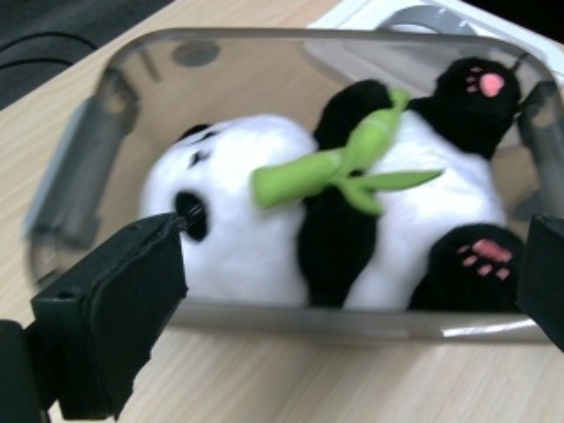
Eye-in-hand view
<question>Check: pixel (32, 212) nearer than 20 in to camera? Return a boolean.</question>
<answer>true</answer>
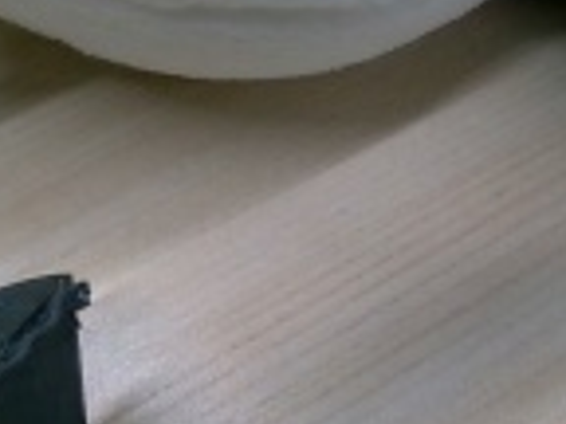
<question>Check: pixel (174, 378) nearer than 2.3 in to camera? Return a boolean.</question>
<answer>false</answer>
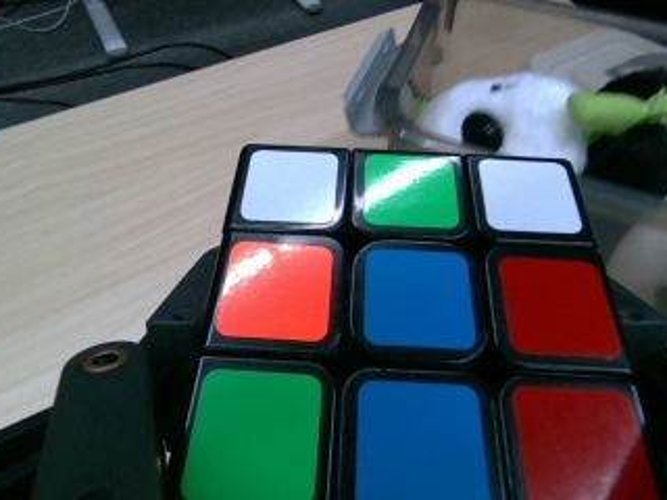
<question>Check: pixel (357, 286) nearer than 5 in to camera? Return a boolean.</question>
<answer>true</answer>
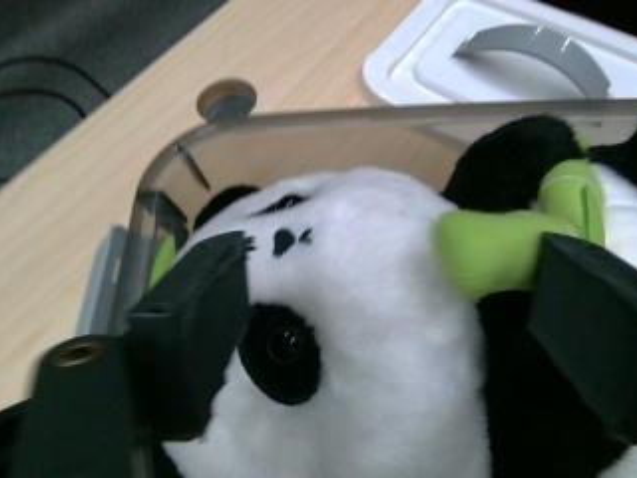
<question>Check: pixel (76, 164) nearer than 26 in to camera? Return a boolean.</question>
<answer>true</answer>
